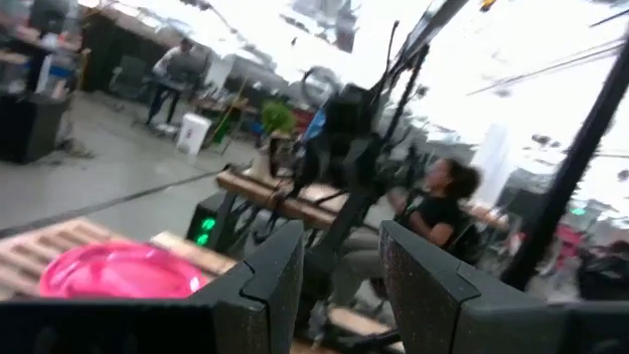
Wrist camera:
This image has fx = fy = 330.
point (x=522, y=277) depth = 0.63 metres
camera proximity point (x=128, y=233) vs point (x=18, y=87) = Point (x=128, y=233)
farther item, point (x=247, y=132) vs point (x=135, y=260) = Point (x=247, y=132)
